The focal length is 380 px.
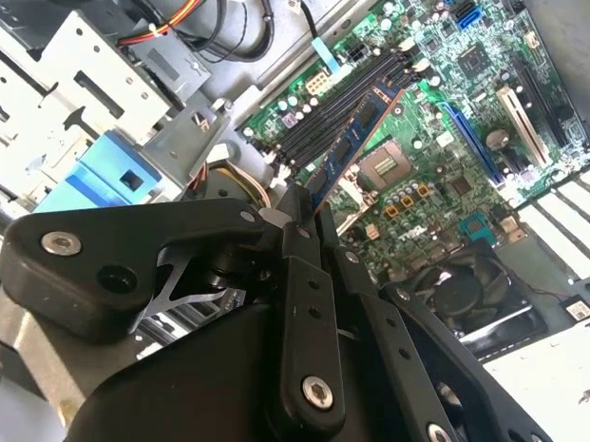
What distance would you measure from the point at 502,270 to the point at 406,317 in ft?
0.823

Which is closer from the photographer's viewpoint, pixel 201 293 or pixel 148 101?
pixel 201 293

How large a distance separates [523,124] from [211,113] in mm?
274

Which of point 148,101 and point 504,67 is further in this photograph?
point 504,67

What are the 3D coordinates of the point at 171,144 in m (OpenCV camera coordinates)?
(-0.082, -0.051, 0.249)

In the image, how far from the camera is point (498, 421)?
0.077 meters

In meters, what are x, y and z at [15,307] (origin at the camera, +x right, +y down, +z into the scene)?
(-0.050, 0.015, 0.066)

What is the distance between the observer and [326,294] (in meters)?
0.089

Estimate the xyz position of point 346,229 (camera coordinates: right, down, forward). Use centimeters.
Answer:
(5.5, 0.9, 40.5)

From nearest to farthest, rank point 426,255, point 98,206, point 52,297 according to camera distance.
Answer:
point 52,297 → point 98,206 → point 426,255

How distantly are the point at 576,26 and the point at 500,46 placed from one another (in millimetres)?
58

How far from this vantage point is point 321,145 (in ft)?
1.158

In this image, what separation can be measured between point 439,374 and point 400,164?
293mm

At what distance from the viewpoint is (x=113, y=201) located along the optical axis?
22.8 centimetres

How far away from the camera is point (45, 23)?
0.203m

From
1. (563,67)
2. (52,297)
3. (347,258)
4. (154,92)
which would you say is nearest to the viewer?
(52,297)

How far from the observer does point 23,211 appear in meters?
0.233

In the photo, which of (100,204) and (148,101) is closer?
(148,101)

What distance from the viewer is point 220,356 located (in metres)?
0.069

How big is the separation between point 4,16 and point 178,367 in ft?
0.715

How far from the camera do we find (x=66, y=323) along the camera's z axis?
0.065m

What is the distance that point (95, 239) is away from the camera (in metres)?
0.074

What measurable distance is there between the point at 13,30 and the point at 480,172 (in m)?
0.374
